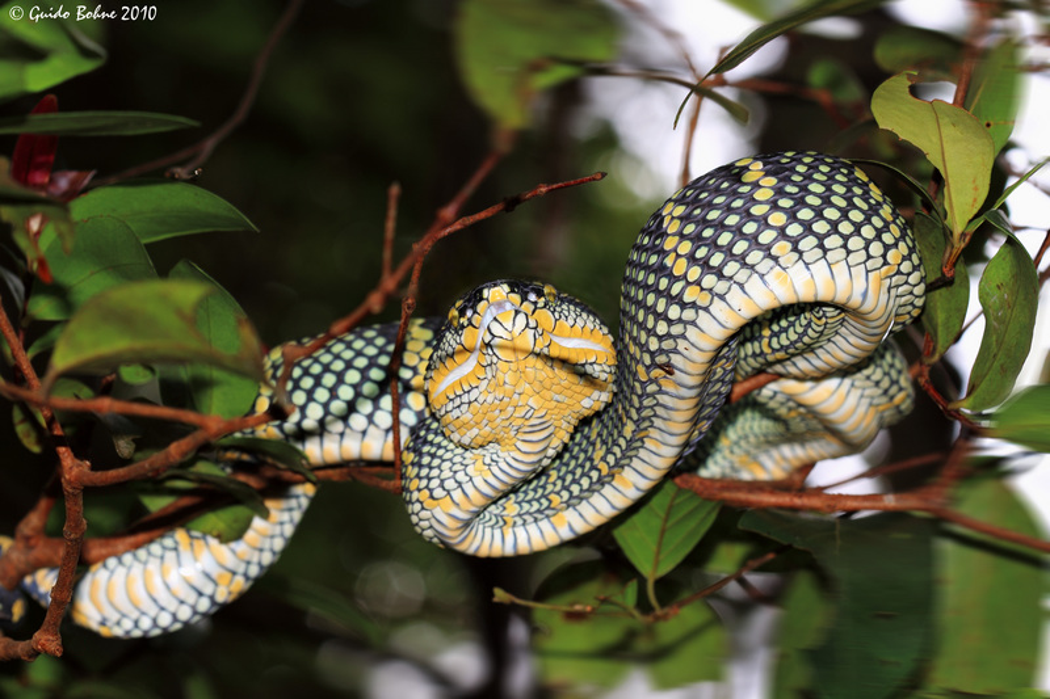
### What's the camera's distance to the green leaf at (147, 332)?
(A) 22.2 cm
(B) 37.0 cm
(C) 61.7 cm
(A) 22.2 cm

